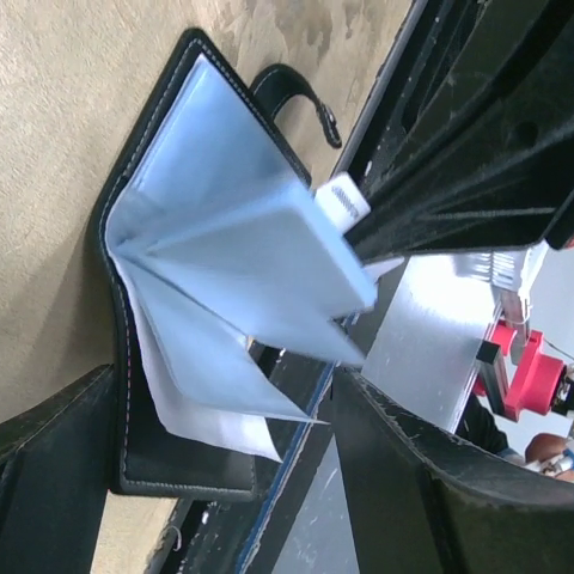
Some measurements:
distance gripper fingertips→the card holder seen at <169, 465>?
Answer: 4.1 centimetres
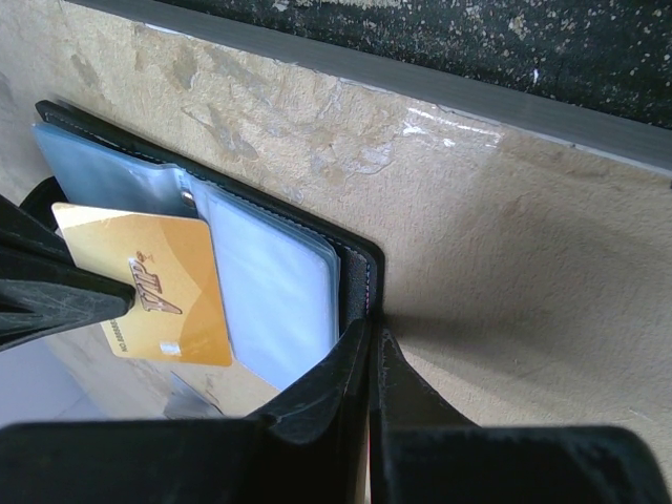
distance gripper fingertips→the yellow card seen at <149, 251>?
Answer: 9.1 centimetres
